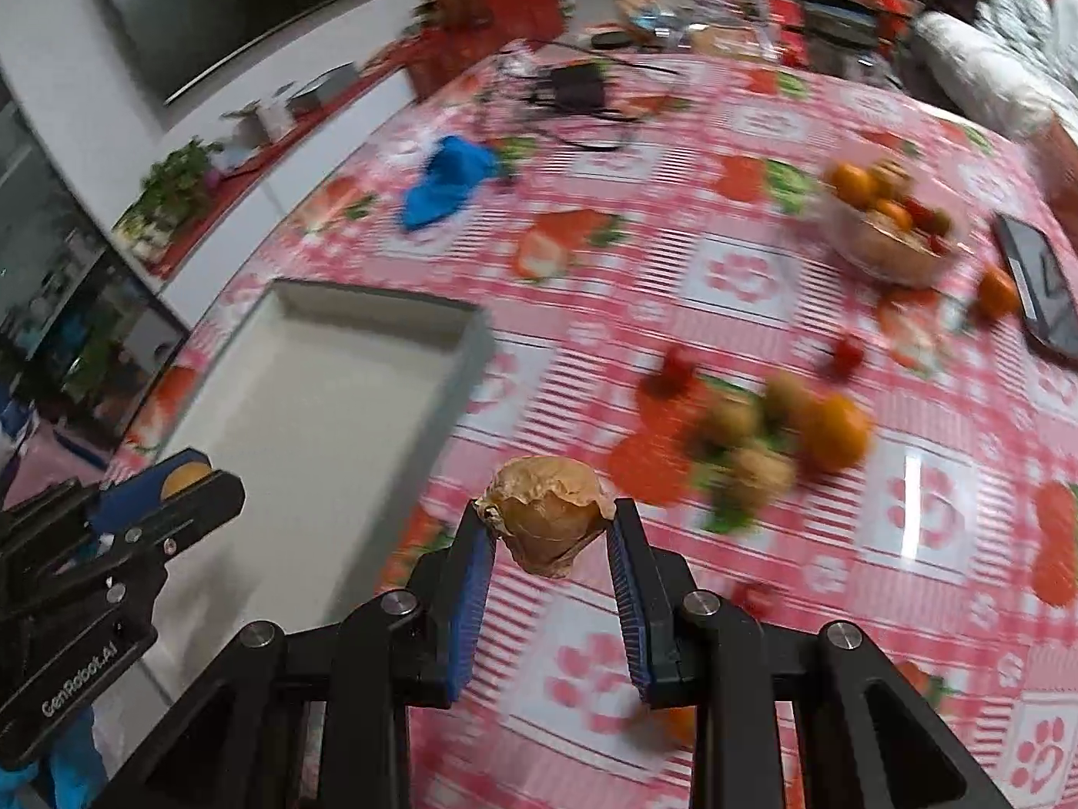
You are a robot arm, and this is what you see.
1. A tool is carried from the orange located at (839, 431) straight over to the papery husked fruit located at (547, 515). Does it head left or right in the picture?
left
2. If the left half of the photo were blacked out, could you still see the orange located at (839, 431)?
yes
